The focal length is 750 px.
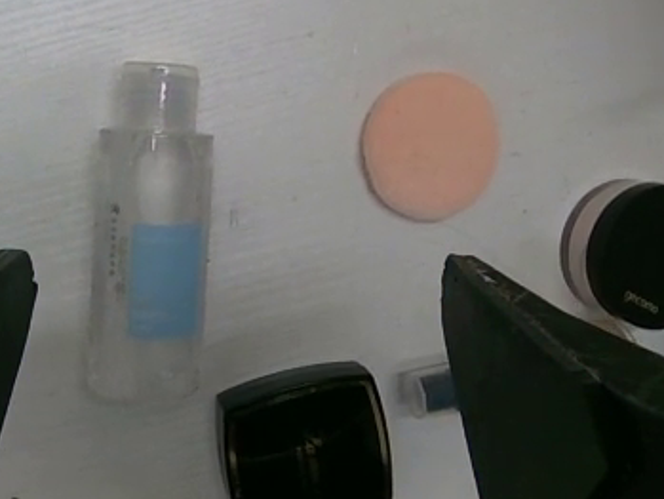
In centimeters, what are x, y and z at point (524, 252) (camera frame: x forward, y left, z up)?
(33.7, -8.3, -0.1)

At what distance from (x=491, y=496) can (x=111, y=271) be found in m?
0.163

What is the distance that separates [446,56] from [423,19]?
1.8 centimetres

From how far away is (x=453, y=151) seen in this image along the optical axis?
311mm

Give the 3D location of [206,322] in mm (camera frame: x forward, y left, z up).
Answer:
(298, 50, -29)

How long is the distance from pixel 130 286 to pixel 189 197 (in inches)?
1.41

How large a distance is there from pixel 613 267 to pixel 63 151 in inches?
8.86

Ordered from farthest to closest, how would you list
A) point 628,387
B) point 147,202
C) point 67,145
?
point 67,145, point 147,202, point 628,387

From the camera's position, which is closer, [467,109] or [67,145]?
[67,145]

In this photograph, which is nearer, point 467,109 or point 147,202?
point 147,202

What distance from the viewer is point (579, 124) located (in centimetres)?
33.4

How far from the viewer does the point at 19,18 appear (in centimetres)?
25.5

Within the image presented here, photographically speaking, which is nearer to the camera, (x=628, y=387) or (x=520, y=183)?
(x=628, y=387)

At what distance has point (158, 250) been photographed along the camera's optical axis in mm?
247

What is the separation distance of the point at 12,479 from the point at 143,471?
0.165 ft

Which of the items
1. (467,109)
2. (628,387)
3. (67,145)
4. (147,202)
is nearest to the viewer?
(628,387)

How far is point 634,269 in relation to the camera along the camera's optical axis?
0.323 m

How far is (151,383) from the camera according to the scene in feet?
0.846

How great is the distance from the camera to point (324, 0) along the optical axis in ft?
0.946

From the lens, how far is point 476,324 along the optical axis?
0.130m

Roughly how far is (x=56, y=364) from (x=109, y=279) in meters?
0.056

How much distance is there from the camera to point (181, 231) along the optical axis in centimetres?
24.9

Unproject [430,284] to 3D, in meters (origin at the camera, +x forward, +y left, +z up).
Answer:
(0.325, -0.041, -0.014)
